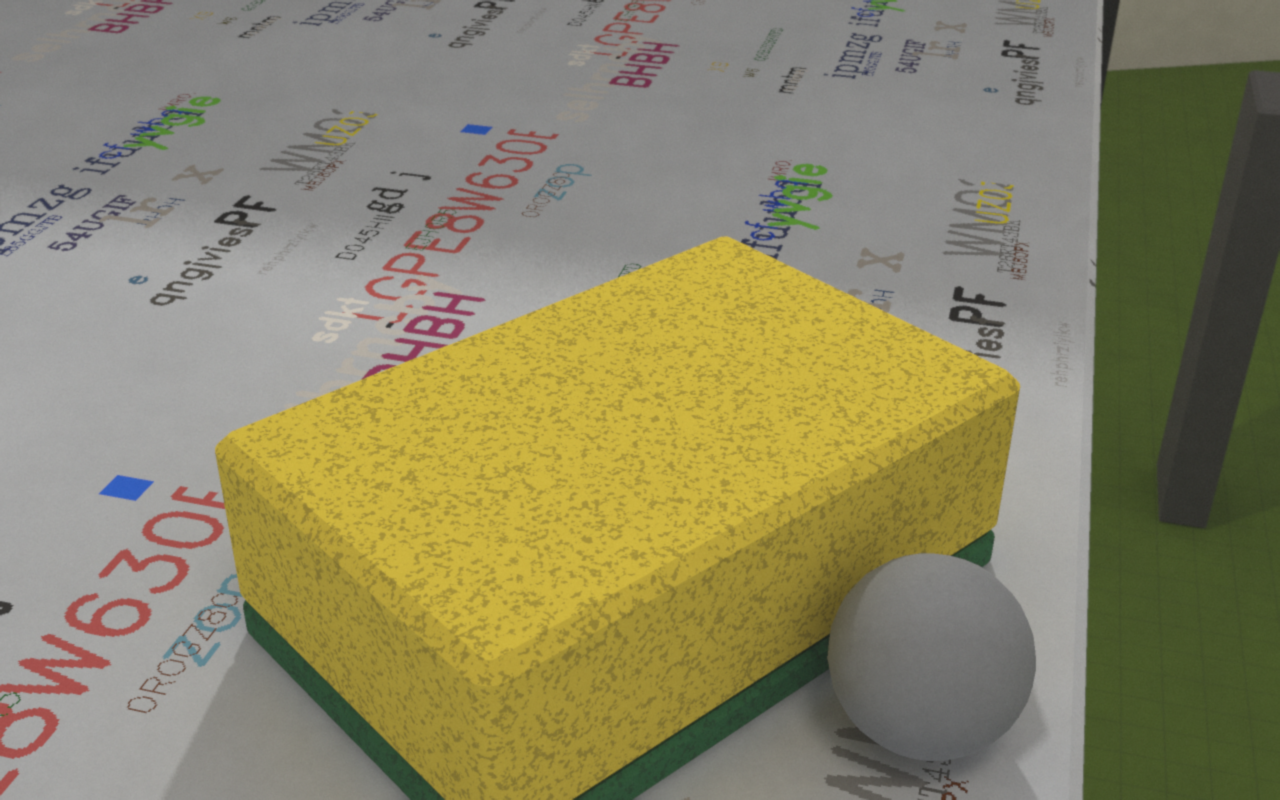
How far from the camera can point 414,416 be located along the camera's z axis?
201 millimetres

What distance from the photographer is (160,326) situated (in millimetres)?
291

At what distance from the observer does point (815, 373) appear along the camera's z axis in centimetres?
21.1

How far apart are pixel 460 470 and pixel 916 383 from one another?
0.218 ft

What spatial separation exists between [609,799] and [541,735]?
0.80 inches

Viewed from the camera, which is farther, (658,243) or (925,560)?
(658,243)

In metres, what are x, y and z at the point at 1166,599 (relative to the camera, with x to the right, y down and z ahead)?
(0.564, 0.214, 1.574)

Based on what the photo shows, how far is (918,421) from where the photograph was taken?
201 millimetres

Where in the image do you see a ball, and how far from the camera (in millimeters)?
(932,657), 179 millimeters

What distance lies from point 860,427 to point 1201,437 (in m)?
1.535

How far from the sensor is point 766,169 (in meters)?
0.358

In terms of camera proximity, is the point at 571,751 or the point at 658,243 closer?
the point at 571,751

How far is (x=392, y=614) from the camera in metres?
0.170

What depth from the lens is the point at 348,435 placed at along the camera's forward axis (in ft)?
0.646

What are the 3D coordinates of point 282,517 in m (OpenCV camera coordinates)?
(-0.045, 0.015, 0.186)

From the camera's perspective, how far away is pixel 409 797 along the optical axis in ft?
0.612

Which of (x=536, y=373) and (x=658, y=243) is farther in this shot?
(x=658, y=243)

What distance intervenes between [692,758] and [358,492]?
0.056 metres
